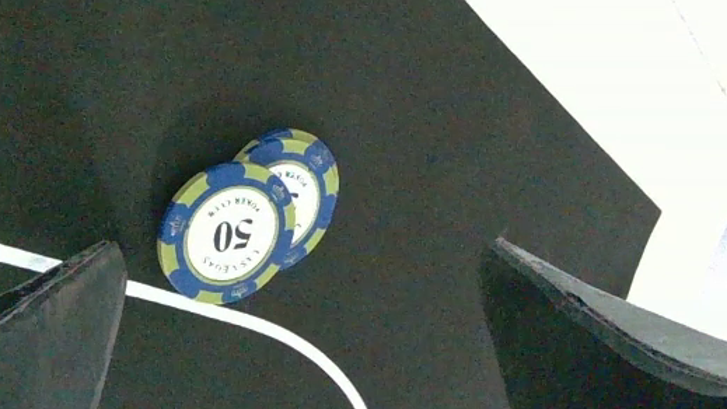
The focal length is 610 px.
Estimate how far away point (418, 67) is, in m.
0.197
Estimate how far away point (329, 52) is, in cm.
17.4
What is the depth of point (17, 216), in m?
0.136
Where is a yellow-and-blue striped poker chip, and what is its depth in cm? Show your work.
Pixel: (227, 226)
Edges: (193, 299), (260, 165)
Size in pixels = √((260 − 193)² + (299 − 165)²) = 150 px
Physical size ≈ 4.0 cm
Depth = focal length × physical size / size in pixels = 610 × 4.0 / 150 = 16.3 cm
